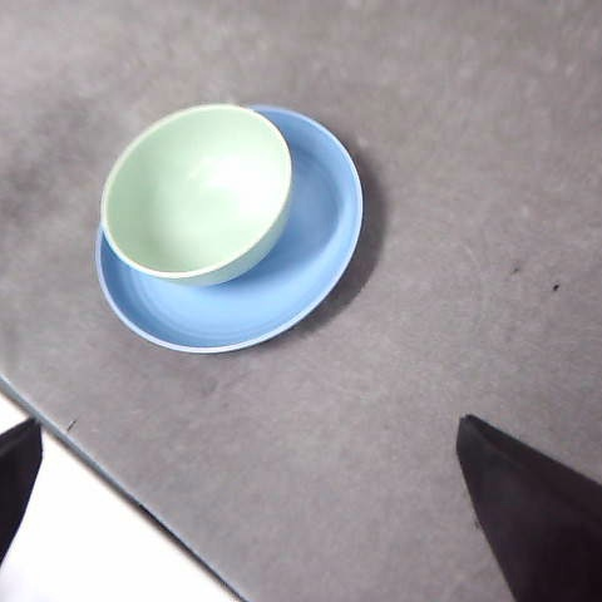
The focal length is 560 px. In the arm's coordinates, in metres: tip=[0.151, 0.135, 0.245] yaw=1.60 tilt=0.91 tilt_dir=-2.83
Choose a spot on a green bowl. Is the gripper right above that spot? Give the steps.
Green bowl: pixel (196, 193)
Going straight down, the gripper lands at: (384, 540)
Offset right in the image ~ -0.112 m
Offset up in the image ~ 0.242 m
Image right, in the arm's axes = (cos(yaw), sin(yaw)) = (cos(1.60), sin(1.60)) = (-0.029, 1.000)
Image up, in the arm's axes = (-sin(yaw), cos(yaw)) = (-1.000, -0.029)
Move = offset right * image right + offset up * image up = -0.112 * (-0.029, 1.000) + 0.242 * (-1.000, -0.029) = (-0.239, -0.119) m
Target = tip + move = (0.151, 0.135) + (-0.239, -0.119) = (-0.088, 0.016) m
Length of the move = sqrt((-0.239)**2 + (-0.119)**2) = 0.267 m
Lined up (within 0.02 m)? 0.267 >= 0.02, so no
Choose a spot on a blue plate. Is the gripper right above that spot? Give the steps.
Blue plate: pixel (235, 314)
Going straight down, the gripper lands at: (384, 540)
Offset right in the image ~ -0.084 m
Offset up in the image ~ 0.144 m
Image right, in the arm's axes = (cos(yaw), sin(yaw)) = (cos(1.60), sin(1.60)) = (-0.029, 1.000)
Image up, in the arm's axes = (-sin(yaw), cos(yaw)) = (-1.000, -0.029)
Move = offset right * image right + offset up * image up = -0.084 * (-0.029, 1.000) + 0.144 * (-1.000, -0.029) = (-0.142, -0.088) m
Target = tip + move = (0.151, 0.135) + (-0.142, -0.088) = (0.009, 0.047) m
Length of the move = sqrt((-0.142)**2 + (-0.088)**2) = 0.167 m
Lined up (within 0.02 m)? 0.167 >= 0.02, so no
